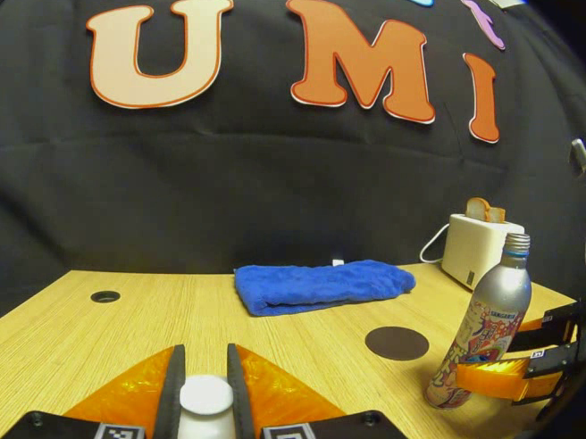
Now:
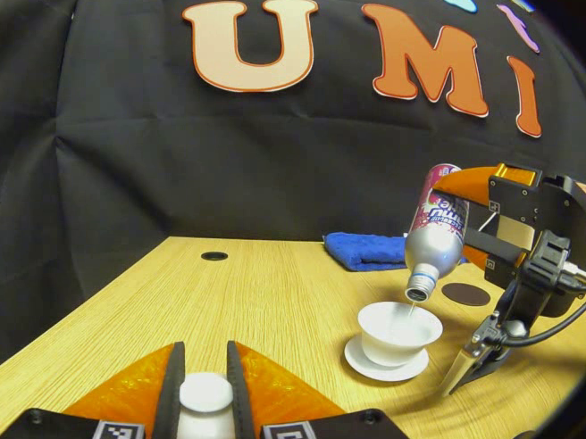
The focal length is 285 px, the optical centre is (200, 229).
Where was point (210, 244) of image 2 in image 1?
[110, 279]
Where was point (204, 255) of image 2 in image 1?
[94, 296]
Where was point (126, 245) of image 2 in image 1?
[26, 279]
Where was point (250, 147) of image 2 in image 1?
[145, 171]
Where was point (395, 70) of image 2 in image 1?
[320, 73]
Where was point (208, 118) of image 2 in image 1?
[99, 140]
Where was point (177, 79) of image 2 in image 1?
[75, 97]
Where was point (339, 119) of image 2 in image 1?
[249, 134]
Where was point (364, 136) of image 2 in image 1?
[280, 152]
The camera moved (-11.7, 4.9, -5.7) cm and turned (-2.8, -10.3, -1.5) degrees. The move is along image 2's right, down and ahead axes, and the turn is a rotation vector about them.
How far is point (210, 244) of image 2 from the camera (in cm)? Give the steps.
Same point in image 1: (110, 279)
Lens distortion: too large to triangulate
Depth by eye ≈ 66.4 cm
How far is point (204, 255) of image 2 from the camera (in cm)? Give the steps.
Same point in image 1: (94, 296)
Lens distortion: too large to triangulate
Depth by eye ≈ 58.7 cm
